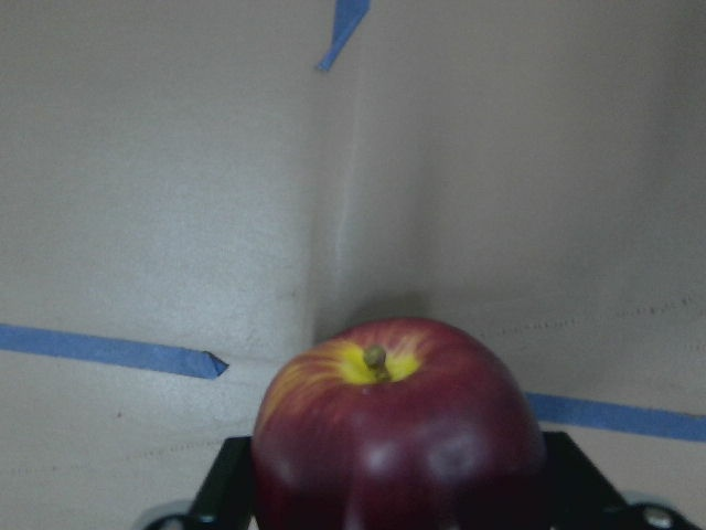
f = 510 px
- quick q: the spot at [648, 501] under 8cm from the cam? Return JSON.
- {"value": false}
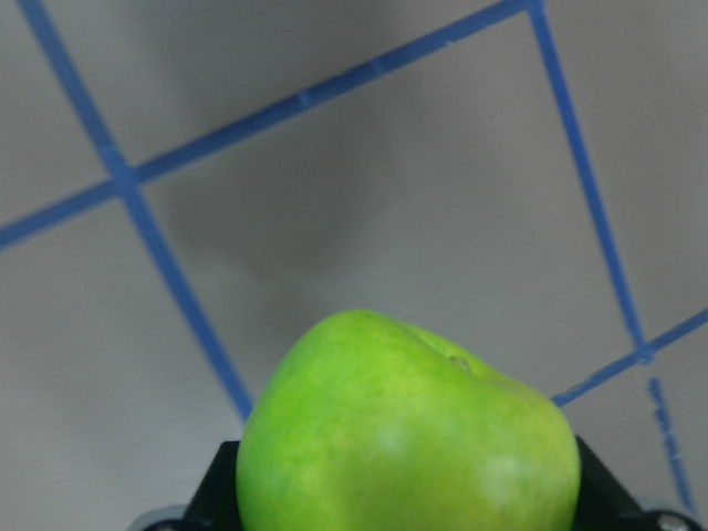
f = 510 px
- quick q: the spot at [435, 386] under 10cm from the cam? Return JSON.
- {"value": false}
